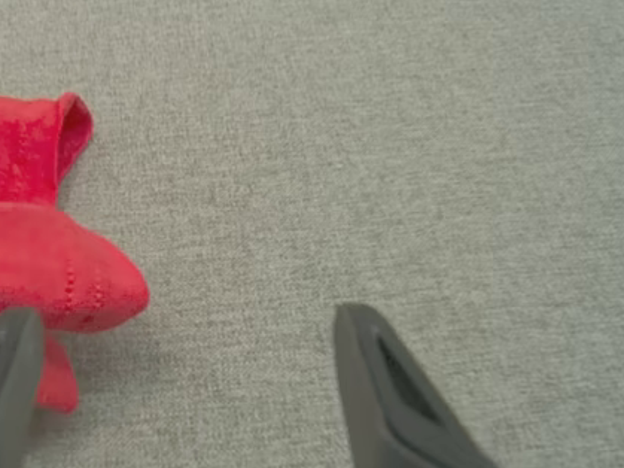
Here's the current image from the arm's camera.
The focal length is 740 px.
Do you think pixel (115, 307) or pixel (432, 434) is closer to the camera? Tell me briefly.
Pixel (432, 434) is closer.

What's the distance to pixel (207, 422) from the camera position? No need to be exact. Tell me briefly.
16 centimeters, roughly.

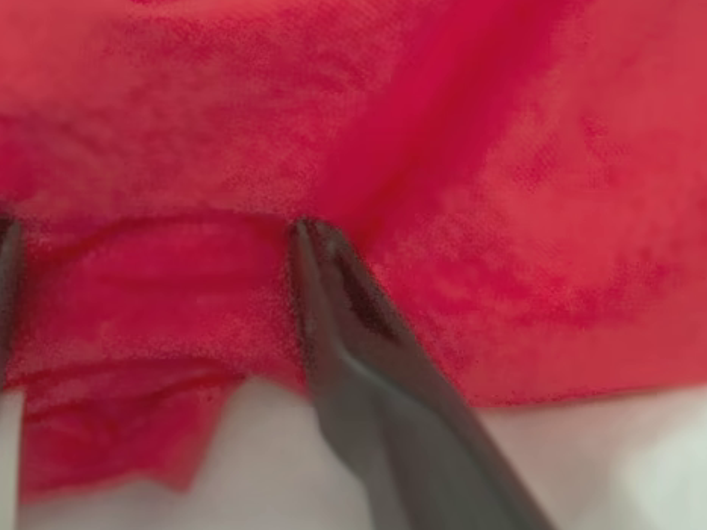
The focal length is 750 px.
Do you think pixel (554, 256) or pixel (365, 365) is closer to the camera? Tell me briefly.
Pixel (365, 365) is closer.

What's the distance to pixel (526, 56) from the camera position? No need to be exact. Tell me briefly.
11 centimeters, roughly.

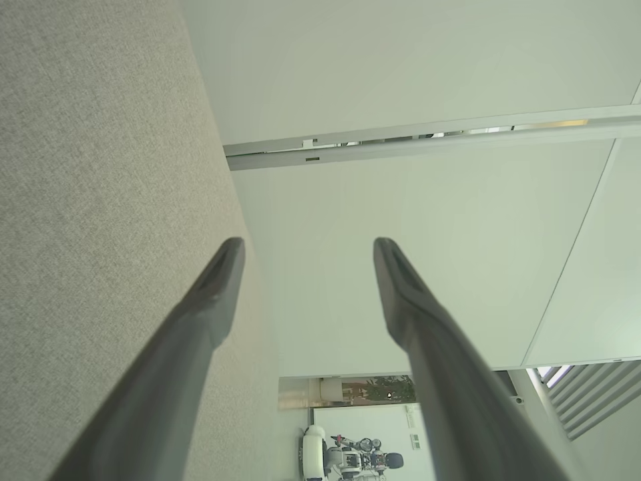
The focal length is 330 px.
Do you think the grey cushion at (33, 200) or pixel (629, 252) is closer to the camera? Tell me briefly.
The grey cushion at (33, 200) is closer.

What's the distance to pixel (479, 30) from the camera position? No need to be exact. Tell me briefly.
62 centimeters, roughly.

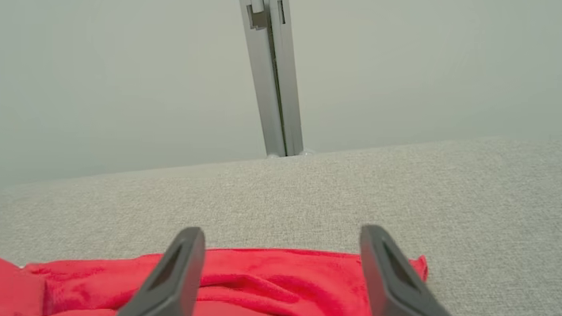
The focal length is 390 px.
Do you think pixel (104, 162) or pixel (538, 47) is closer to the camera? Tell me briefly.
Pixel (538, 47) is closer.

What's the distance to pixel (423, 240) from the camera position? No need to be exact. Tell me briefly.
27 centimeters, roughly.

